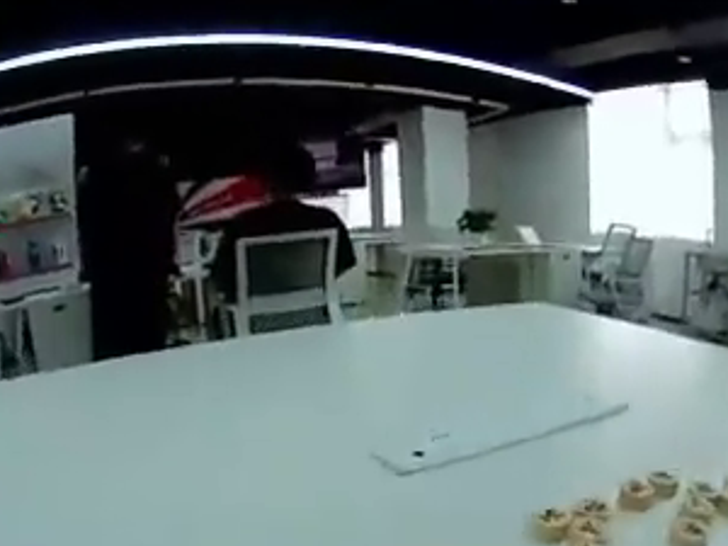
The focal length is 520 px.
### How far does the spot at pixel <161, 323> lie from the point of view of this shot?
261 centimeters

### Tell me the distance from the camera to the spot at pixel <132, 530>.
30 centimeters

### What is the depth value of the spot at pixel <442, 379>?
63 centimeters

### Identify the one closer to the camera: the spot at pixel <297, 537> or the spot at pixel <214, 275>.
the spot at pixel <297, 537>

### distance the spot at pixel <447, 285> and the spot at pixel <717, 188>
291 centimeters

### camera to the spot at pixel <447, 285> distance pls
455 centimeters

